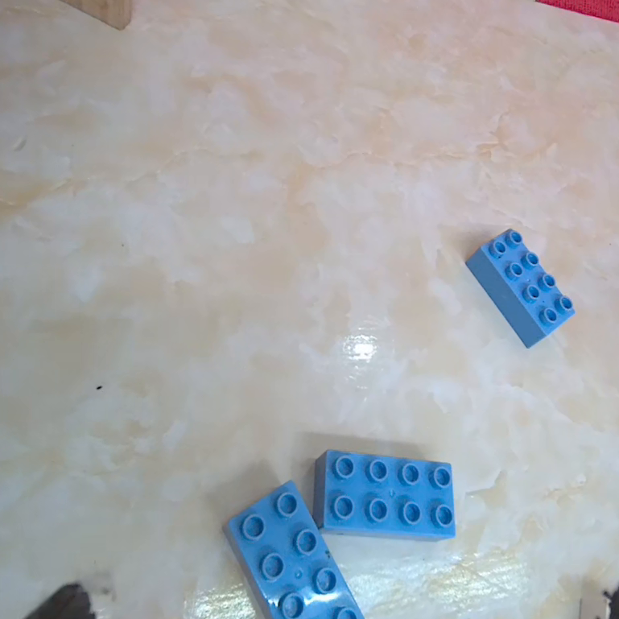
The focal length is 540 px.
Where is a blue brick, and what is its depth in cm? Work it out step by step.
Position in the image: (312, 612)
Opposite edges: (260, 601), (334, 562)
Apparent span = √((334 − 260)² + (601 − 562)²) = 84 px
Physical span ≈ 3.2 cm
Distance = focal length × physical span / apparent span = 540 × 3.2 / 84 = 20.6 cm
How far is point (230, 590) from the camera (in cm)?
22.8
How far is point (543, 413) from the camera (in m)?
0.316
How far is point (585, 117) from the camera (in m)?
0.460
